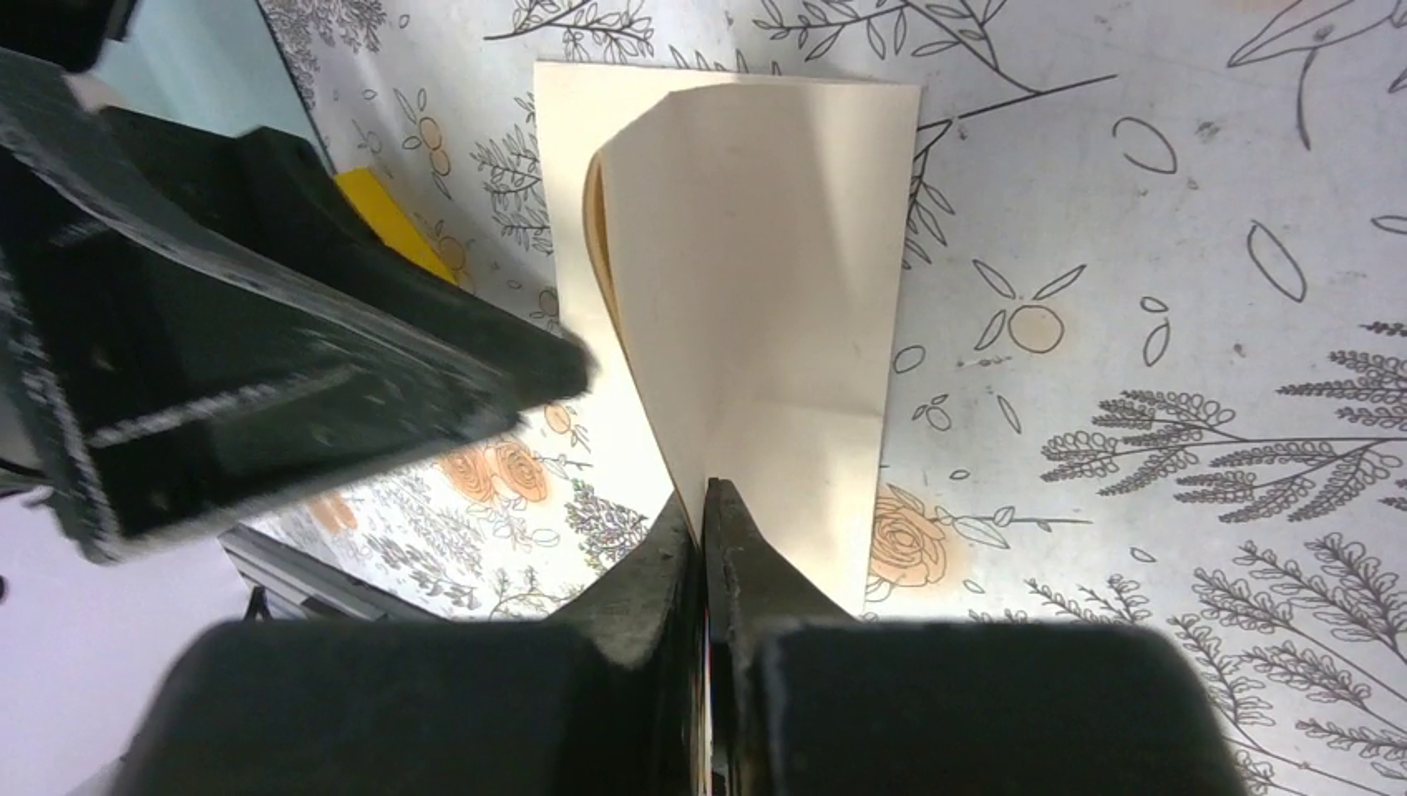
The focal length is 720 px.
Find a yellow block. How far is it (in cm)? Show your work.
Position in the image: (359, 183)
Endpoints: (337, 174), (444, 261)
Apparent span = sqrt((444 - 337)^2 + (261 - 174)^2) = 138 px
Actual span ≈ 4.4 cm
Depth = focal length * actual span / apparent span = 720 * 4.4 / 138 = 23.0 cm
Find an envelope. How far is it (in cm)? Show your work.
Position in the image: (725, 178)
Endpoints: (682, 500), (729, 75)
Apparent span = sqrt((729 - 682)^2 + (500 - 75)^2) = 428 px
Actual span ≈ 8.2 cm
Depth = focal length * actual span / apparent span = 720 * 8.2 / 428 = 13.8 cm
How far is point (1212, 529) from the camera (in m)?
0.12
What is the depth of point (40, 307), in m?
0.13
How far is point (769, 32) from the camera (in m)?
0.13
